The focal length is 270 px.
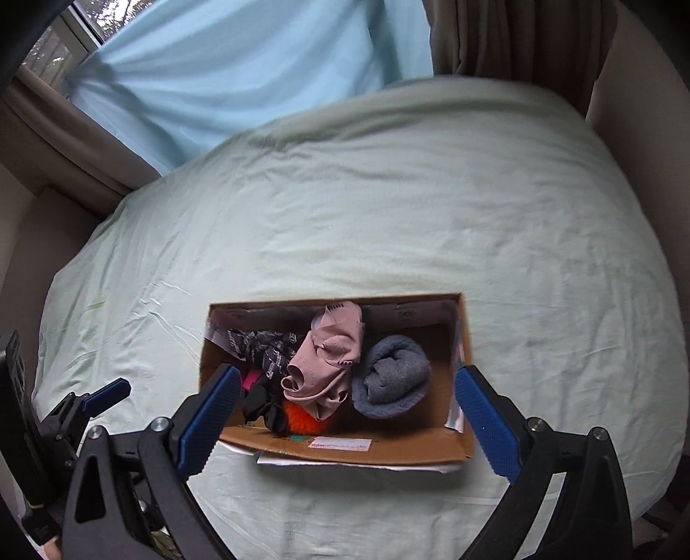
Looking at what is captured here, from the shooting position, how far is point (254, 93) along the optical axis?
2.163ft

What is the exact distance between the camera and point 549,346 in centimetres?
26.7

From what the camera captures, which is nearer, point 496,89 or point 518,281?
point 518,281

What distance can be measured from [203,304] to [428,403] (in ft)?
1.339

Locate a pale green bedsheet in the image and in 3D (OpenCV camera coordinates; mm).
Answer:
[388,207], at (70, -137, 403)

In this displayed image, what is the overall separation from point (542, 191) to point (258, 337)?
19.55 inches

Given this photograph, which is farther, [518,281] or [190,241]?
[190,241]

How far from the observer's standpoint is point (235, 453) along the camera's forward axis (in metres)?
0.327

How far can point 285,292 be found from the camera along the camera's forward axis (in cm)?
40.0

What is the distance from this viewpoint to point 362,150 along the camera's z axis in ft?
1.511

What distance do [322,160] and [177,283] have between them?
0.398 metres

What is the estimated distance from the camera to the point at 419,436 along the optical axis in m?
0.254

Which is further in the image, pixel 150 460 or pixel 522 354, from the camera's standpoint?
pixel 522 354

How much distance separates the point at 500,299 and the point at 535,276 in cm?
7.0

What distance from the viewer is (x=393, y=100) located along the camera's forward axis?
0.450 metres

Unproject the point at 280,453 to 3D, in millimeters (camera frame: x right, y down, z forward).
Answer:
(-64, 162, 227)

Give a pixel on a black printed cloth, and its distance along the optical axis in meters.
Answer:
(263, 349), 0.296 meters

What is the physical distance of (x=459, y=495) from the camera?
23.4 centimetres

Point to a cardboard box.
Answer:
[345, 438]

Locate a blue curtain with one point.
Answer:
[242,65]

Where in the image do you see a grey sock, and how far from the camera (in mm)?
[393,379], 238 mm

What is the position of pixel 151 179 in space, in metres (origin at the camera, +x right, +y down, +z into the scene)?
(-0.805, -0.474, 0.806)
